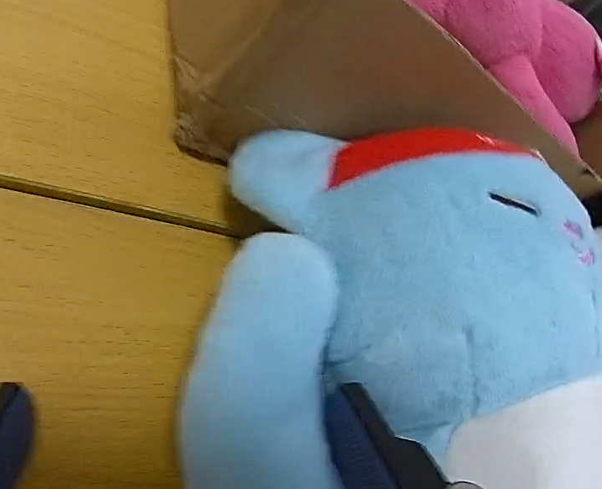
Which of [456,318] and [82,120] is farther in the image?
[82,120]

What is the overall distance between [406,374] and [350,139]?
0.333ft

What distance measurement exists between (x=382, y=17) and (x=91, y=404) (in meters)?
0.144

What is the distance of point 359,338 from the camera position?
0.129m

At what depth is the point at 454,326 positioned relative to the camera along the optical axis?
0.125 meters

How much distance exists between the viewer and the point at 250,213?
0.198m

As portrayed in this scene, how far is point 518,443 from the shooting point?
0.119 meters

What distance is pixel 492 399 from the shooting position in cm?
12.3

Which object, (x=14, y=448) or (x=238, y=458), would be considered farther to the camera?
(x=238, y=458)

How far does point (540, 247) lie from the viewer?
140 mm

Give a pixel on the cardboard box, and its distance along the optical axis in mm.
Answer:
(229, 27), 159 mm

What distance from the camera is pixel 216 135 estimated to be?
187mm

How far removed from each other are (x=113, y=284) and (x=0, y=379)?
0.046 metres

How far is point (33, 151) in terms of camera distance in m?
0.150

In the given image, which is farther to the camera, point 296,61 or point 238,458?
point 296,61

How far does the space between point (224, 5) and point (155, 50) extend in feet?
0.184

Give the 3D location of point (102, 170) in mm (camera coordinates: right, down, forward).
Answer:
(-67, -26, 164)

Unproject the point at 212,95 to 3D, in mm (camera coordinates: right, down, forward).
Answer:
(-30, -52, 173)
